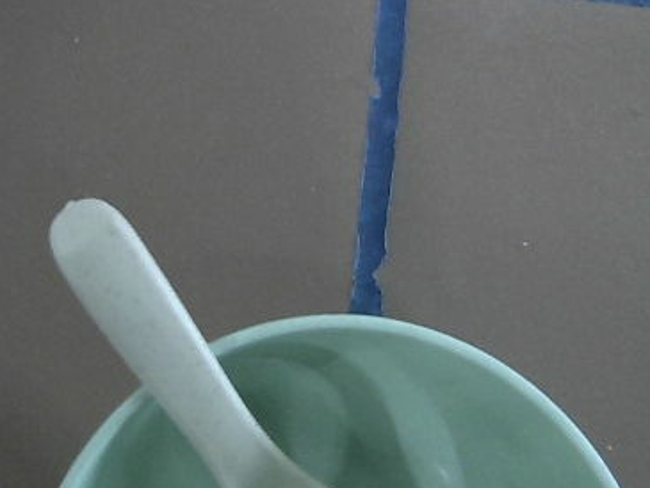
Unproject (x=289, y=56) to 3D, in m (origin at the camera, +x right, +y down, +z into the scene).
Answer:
(-0.011, -0.059, 0.259)

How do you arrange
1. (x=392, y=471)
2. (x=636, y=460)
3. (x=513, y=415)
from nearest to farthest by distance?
(x=513, y=415) → (x=392, y=471) → (x=636, y=460)

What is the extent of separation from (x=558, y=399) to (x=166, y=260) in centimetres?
12.2

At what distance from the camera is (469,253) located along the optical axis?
0.834 feet

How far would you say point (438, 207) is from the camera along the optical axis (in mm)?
256

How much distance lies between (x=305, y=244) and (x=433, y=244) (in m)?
0.039

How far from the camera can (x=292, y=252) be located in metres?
0.248

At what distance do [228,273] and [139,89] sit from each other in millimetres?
64

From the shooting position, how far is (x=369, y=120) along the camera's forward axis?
0.258 metres

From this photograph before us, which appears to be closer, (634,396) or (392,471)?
(392,471)

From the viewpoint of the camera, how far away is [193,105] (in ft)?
0.828

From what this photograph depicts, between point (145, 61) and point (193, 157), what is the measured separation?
35 millimetres

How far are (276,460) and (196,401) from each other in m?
0.028

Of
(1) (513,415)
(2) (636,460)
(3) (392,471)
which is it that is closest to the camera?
(1) (513,415)

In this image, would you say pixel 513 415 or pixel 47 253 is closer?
pixel 513 415

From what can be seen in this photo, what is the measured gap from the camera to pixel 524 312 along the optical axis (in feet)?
0.830

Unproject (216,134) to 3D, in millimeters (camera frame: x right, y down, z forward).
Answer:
(-34, -34, 252)

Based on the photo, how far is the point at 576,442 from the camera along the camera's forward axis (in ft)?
0.646

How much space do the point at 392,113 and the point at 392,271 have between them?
0.165 feet

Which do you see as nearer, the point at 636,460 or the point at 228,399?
the point at 228,399

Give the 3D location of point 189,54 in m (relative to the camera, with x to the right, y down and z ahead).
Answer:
(-0.043, -0.060, 0.255)

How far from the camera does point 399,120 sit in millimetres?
259

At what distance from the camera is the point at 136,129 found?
9.81 inches
